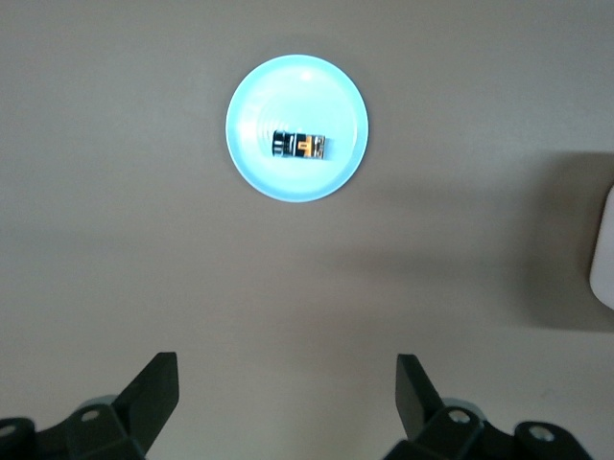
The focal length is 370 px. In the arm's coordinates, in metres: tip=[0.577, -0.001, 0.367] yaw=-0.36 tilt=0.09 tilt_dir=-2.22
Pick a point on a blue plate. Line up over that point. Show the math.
Blue plate: pixel (297, 93)
Where the gripper would land: (309, 233)
Gap right in the picture: about -0.011 m
Gap up in the picture: about 0.187 m
Picture right, in the arm's axes = (cos(yaw), sin(yaw)) = (cos(-0.36), sin(-0.36)) = (0.936, -0.352)
Picture up, in the arm's axes = (-sin(yaw), cos(yaw)) = (0.352, 0.936)
Move = gap right * picture right + gap up * picture up = -0.011 * (0.936, -0.352) + 0.187 * (0.352, 0.936) = (0.056, 0.179) m
Target = tip + move = (0.577, -0.001) + (0.056, 0.179) = (0.633, 0.178) m
Length of the move = sqrt(0.056^2 + 0.179^2) = 0.188 m
Already lined up (within 0.02 m)? 0.188 >= 0.02, so no
